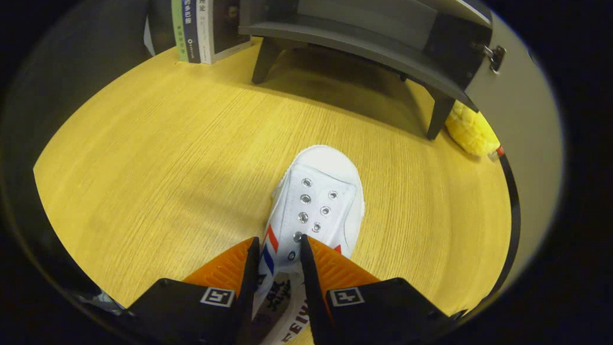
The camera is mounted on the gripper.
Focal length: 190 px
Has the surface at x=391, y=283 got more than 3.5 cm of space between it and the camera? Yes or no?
Yes.
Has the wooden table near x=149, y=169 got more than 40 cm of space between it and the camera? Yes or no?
No.
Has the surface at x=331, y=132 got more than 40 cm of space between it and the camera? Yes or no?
No.
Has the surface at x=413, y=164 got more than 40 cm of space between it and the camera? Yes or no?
No.
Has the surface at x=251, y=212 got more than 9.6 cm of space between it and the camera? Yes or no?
Yes.
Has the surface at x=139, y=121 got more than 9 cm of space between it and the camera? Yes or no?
Yes.
